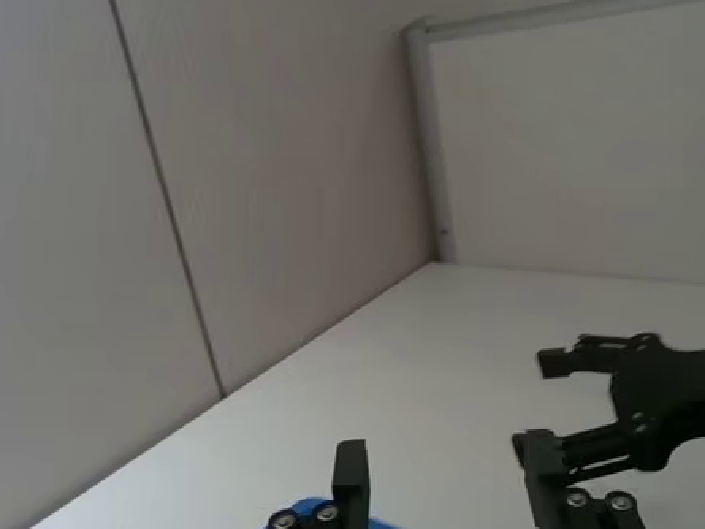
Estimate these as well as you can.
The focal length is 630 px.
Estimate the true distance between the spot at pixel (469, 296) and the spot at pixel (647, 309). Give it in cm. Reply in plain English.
In the real scene, the spot at pixel (469, 296) and the spot at pixel (647, 309) are separated by 21.7 centimeters, point to point.
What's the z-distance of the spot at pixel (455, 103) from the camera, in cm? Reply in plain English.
The depth of the spot at pixel (455, 103) is 81.4 centimeters.
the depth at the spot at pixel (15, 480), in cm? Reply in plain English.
The z-distance from the camera to the spot at pixel (15, 480) is 50.8 centimeters.
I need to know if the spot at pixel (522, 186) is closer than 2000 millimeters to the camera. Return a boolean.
True
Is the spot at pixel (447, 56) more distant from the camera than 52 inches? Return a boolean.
False
